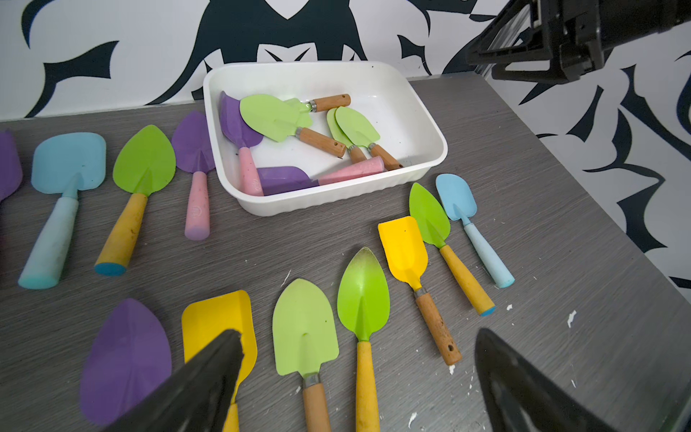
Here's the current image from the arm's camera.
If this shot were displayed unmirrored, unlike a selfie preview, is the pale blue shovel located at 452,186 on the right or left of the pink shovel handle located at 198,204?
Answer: right
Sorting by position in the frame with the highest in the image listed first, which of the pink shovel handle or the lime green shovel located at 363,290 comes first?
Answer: the pink shovel handle
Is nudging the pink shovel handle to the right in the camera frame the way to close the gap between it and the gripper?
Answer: yes
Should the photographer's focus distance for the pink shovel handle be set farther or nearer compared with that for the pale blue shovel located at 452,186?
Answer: nearer
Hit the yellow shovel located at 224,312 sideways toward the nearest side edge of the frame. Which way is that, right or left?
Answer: left
